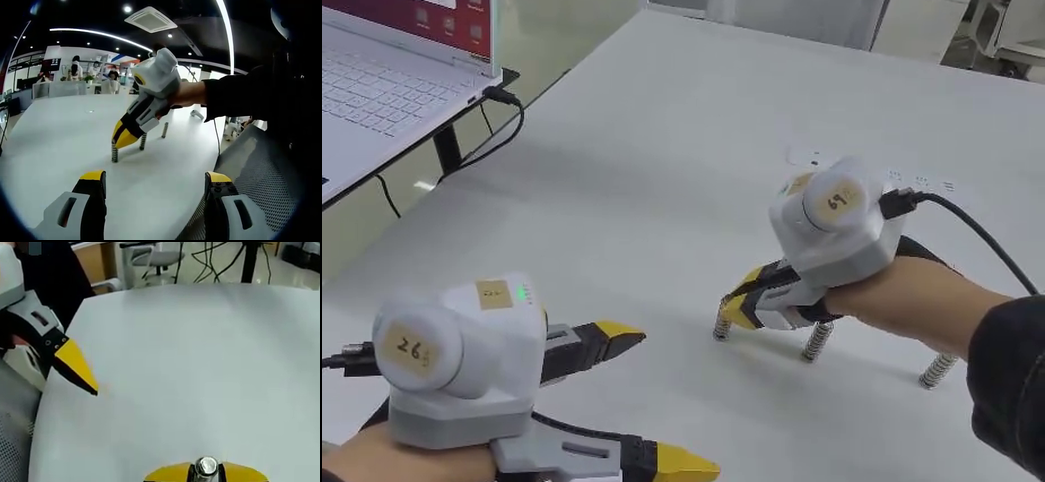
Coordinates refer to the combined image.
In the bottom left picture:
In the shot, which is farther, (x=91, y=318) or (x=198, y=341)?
(x=91, y=318)

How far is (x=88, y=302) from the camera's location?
16.52 inches

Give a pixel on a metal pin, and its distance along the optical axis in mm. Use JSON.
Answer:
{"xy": [206, 466], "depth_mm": 107}

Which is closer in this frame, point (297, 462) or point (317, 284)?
point (297, 462)

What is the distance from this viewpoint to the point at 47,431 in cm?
19.2

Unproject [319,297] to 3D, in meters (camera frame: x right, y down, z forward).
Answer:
(0.457, -0.212, 0.400)

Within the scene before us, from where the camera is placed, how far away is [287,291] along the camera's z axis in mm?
411

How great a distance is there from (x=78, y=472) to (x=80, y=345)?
20.2cm

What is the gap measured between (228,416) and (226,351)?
0.103 metres

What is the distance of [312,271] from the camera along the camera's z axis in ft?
9.843

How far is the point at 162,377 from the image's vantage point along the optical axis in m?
0.231

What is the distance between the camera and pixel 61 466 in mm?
162

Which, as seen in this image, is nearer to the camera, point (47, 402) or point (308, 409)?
point (308, 409)

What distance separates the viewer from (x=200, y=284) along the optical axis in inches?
16.84

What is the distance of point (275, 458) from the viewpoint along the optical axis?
0.467 ft

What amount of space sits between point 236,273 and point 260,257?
5.526 feet

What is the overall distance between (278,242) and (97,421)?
502.5cm

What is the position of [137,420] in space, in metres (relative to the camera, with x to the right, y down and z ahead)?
(-0.025, 0.060, 0.194)
